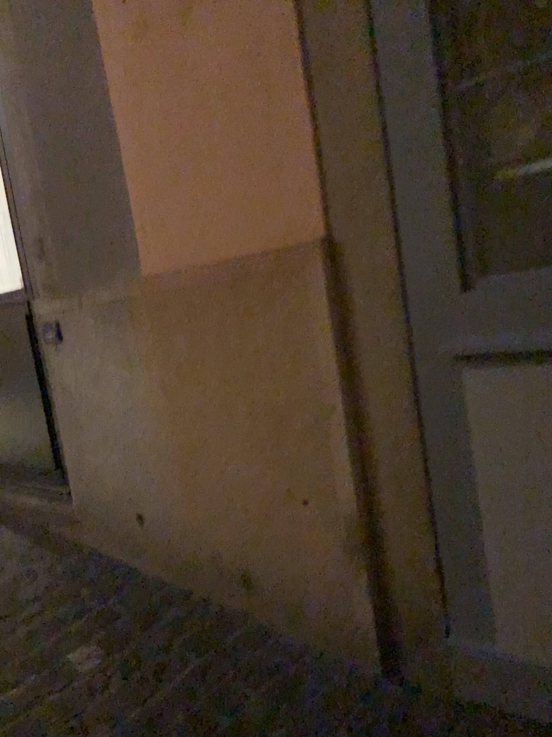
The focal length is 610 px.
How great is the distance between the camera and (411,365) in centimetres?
138

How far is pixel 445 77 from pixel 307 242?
0.45m

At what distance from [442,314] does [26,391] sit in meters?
1.95

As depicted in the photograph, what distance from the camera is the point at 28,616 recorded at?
6.22 feet

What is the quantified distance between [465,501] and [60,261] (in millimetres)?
1603

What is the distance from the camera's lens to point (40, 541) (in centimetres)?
237

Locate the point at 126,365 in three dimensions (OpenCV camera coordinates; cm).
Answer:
(-49, 2, 201)

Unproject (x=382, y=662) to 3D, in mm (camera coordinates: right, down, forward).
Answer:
(274, 767, 1557)

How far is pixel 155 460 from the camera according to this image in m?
2.01

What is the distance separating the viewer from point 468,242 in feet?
4.12

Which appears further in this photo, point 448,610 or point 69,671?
point 69,671

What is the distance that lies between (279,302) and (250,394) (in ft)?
0.92

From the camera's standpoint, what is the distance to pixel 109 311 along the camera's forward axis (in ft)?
6.64

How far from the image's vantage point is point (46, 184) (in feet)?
7.16

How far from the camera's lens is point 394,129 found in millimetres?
1293

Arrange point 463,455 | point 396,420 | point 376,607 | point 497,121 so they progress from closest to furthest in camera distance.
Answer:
point 497,121, point 463,455, point 396,420, point 376,607

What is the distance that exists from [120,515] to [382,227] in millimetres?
1461

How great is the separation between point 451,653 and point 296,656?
1.35 feet

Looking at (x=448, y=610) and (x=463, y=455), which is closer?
(x=463, y=455)

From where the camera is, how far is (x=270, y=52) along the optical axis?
4.69 feet

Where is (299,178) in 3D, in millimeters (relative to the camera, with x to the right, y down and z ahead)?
(58, -431, 1453)

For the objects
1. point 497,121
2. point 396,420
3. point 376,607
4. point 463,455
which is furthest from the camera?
point 376,607

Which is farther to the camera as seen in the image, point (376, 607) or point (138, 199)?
point (138, 199)
